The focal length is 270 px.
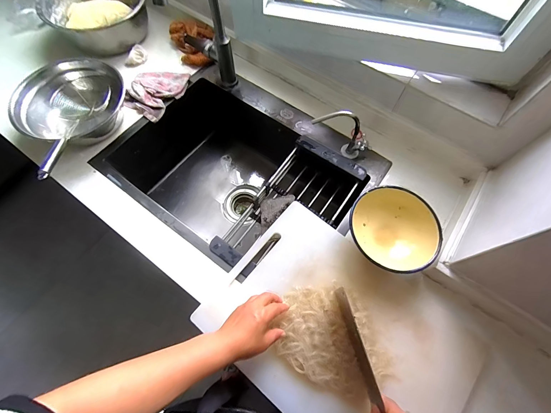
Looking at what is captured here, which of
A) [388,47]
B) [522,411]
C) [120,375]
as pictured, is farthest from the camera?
[388,47]

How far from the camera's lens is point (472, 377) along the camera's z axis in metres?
0.463

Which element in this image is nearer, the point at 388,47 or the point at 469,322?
the point at 469,322

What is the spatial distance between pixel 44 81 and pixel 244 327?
69.3 cm

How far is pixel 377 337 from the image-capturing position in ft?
1.577

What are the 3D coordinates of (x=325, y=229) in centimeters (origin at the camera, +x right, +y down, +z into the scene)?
(10.4, 4.7, 57.2)

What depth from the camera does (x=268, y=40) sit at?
57.9 centimetres

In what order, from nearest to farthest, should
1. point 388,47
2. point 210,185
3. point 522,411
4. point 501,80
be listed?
1. point 522,411
2. point 501,80
3. point 388,47
4. point 210,185

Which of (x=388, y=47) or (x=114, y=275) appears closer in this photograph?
(x=388, y=47)

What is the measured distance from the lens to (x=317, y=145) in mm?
655

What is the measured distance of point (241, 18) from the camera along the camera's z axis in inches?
21.40

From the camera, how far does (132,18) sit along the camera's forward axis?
0.695 metres

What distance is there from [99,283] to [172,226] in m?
1.128

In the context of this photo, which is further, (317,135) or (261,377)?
(317,135)

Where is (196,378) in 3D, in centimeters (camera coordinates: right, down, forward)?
(-10.0, 21.8, 34.9)

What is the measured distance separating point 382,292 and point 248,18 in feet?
1.927

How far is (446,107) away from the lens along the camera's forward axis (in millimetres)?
630

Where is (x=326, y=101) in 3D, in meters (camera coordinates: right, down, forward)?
(0.134, -0.273, 0.717)

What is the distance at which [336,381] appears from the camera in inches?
17.56

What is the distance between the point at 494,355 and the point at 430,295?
0.135 m

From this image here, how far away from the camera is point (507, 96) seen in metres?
0.572

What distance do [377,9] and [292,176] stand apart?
0.435m

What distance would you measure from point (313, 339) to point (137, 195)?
44.4cm
